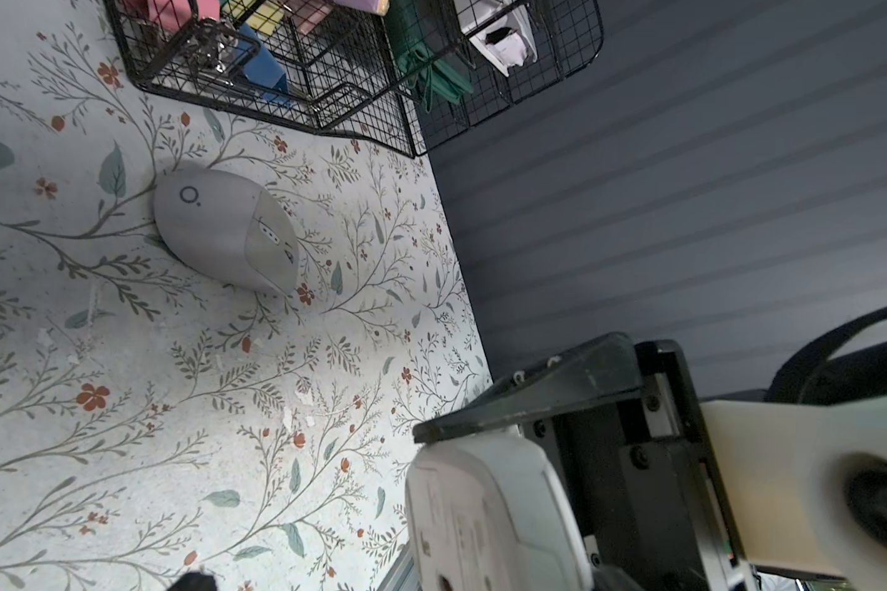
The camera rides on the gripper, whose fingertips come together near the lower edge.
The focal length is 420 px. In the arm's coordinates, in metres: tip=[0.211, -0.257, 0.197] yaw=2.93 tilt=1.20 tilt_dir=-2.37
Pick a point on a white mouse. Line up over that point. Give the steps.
White mouse: at (225, 225)
Where the gripper would land: (67, 573)
Error right in the image ≈ 0.023 m
Error up in the image ≈ 0.184 m
Image right, in the arm's axes = (cos(yaw), sin(yaw)) = (cos(2.93), sin(2.93)) = (-0.978, 0.210)
Image up, in the arm's axes = (-sin(yaw), cos(yaw)) = (-0.210, -0.978)
Move = error right × image right + error up × image up = 0.023 × (-0.978, 0.210) + 0.184 × (-0.210, -0.978) = (-0.061, -0.175) m
Goal = tip + move = (0.211, -0.257) + (-0.061, -0.175) = (0.150, -0.432) m
Distance to move = √((-0.061)² + (-0.175)²) = 0.185 m
Lined up before the move (within 0.02 m)? 0.185 ≥ 0.02, so no
